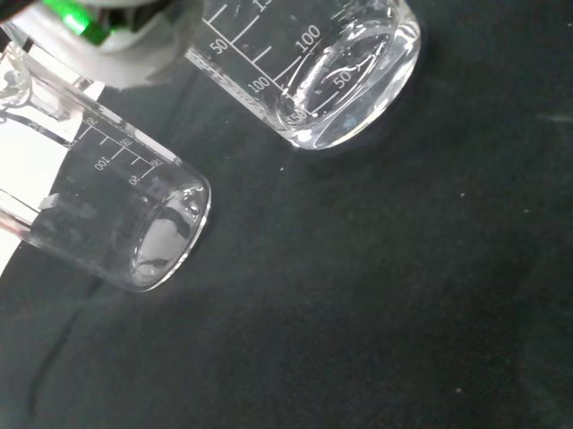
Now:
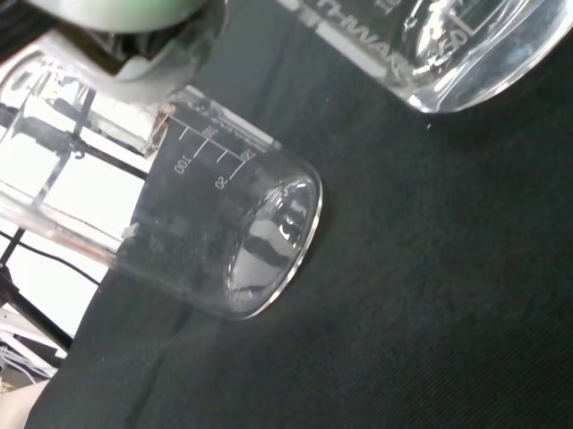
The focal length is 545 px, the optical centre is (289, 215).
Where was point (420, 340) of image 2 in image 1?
[251, 317]
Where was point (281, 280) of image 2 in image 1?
[174, 263]
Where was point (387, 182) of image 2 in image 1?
[255, 200]
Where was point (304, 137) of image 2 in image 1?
[209, 145]
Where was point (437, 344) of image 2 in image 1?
[259, 321]
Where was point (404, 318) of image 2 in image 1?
[245, 302]
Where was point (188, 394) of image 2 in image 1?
[94, 346]
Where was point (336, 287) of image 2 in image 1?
[210, 274]
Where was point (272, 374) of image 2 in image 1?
[158, 334]
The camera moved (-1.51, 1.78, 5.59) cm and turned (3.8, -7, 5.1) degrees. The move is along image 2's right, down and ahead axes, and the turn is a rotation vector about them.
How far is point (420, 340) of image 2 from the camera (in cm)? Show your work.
Match in image 1: (251, 317)
Lens distortion: small
With the camera's turn undone = (251, 317) rotated by (-3.8, 7, -5.1) degrees = (329, 355)
Shift in x = 329 - 420 = -91 px
Pixels from centre = 329 - 289 = 40 px
Depth = (focal length * move right - pixels from centre * move ahead) / shift = (545 * (-1.51) - 40 * 5.59) / (-91) = (-822.95 - 223.6) / (-91) = -1046.55 / (-91) = 11.5 cm
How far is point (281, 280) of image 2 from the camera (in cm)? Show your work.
Match in image 1: (174, 263)
Lens distortion: small
With the camera's turn undone = (174, 263) rotated by (-3.8, 7, -5.1) degrees = (248, 306)
Shift in x = 248 - 281 = -33 px
Pixels from centre = 248 - 289 = -41 px
Depth = (focal length * move right - pixels from centre * move ahead) / shift = (545 * (-1.51) - (-41) * 5.59) / (-33) = (-822.95 - (-229.19)) / (-33) = -593.76 / (-33) = 18.0 cm
